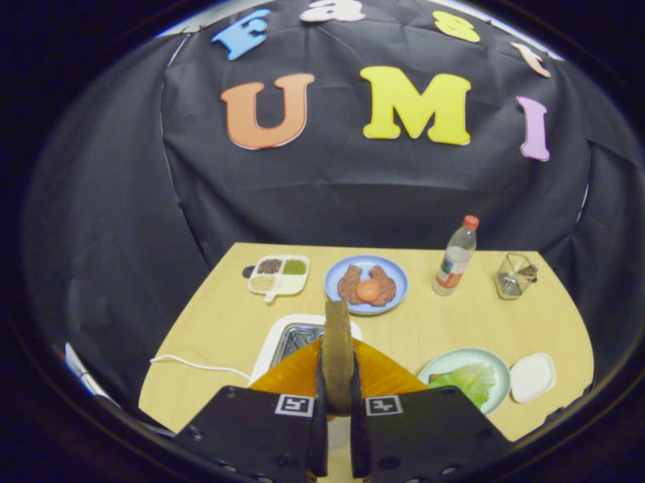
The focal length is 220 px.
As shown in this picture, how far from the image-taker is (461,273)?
16.65 inches

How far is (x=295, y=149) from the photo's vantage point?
24.93 inches

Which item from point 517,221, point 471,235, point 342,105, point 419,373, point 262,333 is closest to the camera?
point 419,373

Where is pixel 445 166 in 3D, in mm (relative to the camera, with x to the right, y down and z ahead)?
(396, -291, 588)

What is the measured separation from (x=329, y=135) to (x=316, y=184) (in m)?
0.194

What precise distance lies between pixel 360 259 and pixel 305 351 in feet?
1.630

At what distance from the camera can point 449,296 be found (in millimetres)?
465

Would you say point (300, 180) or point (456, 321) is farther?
point (300, 180)

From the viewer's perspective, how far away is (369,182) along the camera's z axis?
0.673m

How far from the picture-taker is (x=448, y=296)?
466 mm

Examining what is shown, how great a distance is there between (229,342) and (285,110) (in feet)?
2.439

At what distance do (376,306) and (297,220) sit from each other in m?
0.457

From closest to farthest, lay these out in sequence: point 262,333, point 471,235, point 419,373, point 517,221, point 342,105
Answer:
1. point 419,373
2. point 471,235
3. point 262,333
4. point 342,105
5. point 517,221

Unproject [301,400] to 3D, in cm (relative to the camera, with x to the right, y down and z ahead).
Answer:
(-1.0, 6.8, 5.9)

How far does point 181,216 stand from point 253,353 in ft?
2.146

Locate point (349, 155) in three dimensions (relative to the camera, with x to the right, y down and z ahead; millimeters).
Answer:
(79, -314, 632)

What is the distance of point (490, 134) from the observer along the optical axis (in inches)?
18.32

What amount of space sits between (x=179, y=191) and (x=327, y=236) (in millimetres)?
620

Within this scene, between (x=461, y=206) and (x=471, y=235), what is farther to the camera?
(x=461, y=206)

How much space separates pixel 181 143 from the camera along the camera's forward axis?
0.580 metres

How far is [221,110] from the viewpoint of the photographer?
0.539 m

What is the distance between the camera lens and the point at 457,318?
0.401 meters

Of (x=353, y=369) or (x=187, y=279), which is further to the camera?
(x=187, y=279)
